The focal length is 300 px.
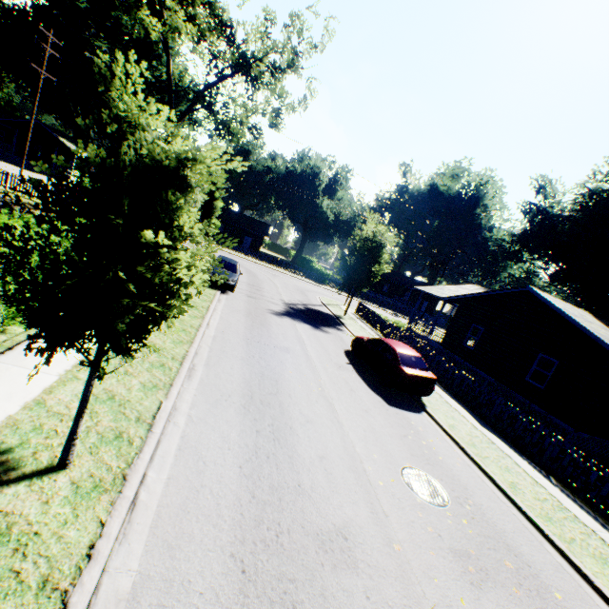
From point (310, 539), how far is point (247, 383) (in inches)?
174

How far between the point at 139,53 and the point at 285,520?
66.4 meters

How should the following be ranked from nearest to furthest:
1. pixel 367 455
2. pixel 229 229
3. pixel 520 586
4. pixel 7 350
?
1. pixel 520 586
2. pixel 7 350
3. pixel 367 455
4. pixel 229 229

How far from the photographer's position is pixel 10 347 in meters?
6.05

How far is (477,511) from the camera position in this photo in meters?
6.95

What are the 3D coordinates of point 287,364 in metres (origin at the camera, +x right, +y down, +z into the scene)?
(-0.60, 2.17, 10.91)

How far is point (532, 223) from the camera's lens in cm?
3928

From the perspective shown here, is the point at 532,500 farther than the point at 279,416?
Yes

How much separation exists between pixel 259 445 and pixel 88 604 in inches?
135

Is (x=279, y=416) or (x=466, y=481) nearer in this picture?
(x=279, y=416)

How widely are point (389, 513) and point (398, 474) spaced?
1426 mm

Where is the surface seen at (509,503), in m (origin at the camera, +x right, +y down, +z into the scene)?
(5.25, 5.10, 7.79)

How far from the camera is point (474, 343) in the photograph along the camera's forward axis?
2950 cm

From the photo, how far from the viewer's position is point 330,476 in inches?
243

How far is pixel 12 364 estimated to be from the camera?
563cm

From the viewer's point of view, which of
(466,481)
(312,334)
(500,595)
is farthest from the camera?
(312,334)

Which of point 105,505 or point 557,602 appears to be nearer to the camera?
point 105,505

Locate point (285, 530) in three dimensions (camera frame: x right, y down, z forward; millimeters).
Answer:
(-283, 3450, 4648)

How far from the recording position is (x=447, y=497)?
277 inches

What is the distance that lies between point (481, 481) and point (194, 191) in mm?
9901

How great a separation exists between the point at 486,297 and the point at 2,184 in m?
35.0

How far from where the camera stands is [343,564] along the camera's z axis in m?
4.47

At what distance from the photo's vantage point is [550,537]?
691 cm
